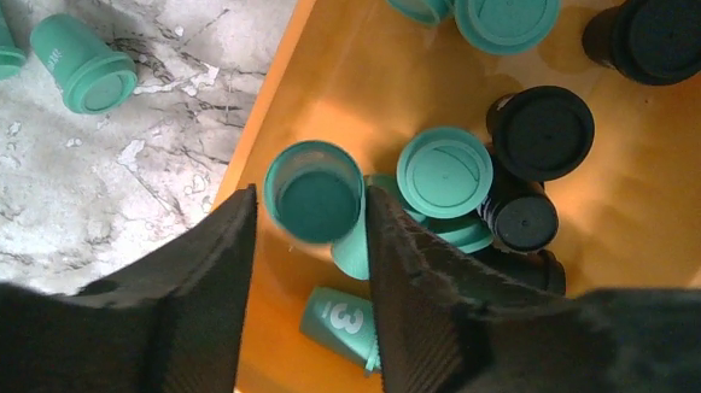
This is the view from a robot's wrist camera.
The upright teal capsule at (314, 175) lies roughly 2.1cm from the fingertips.
